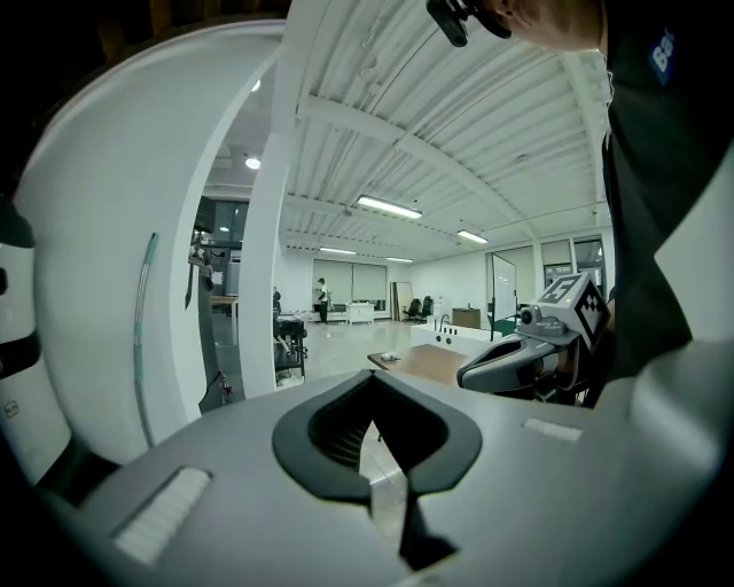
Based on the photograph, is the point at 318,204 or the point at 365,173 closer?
the point at 365,173

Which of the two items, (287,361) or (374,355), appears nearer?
(374,355)

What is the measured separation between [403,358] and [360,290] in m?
5.087

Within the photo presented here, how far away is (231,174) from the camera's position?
4.133 meters

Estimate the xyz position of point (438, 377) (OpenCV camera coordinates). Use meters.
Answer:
(0.360, 0.473, 0.805)

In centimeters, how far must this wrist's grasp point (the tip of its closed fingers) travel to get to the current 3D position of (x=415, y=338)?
326.2

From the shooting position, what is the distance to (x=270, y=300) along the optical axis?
1.174 m

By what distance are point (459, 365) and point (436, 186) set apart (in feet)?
8.541

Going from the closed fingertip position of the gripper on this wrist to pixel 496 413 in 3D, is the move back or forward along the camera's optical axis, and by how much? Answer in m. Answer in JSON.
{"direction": "back", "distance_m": 0.065}

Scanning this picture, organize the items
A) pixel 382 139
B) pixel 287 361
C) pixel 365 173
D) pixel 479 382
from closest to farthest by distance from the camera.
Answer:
1. pixel 479 382
2. pixel 382 139
3. pixel 287 361
4. pixel 365 173

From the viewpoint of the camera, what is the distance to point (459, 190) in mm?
2442

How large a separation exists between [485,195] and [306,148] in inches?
100.53

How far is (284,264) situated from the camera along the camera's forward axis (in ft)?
18.647

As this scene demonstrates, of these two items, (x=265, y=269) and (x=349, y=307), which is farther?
(x=349, y=307)

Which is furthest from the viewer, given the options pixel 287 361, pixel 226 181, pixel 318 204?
pixel 226 181

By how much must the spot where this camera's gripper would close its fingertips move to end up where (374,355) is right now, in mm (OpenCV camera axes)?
(26, 425, 1041)

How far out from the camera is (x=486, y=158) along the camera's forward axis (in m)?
1.634

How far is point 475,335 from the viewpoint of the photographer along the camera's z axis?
229.8cm

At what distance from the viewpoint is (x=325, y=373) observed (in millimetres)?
2334

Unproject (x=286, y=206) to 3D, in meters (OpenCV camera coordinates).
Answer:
(-1.509, -1.460, 2.779)

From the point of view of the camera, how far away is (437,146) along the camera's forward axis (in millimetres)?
1600

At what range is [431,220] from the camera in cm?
369.2

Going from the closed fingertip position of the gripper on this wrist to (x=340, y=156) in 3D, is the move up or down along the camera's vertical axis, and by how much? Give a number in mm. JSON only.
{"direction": "up", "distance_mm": 1713}

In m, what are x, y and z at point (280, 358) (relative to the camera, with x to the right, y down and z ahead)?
(-1.105, 0.881, 1.912)

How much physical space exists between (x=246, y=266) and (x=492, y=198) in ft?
10.861

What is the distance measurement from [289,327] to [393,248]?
4.569 m

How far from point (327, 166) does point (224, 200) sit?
572.5 cm
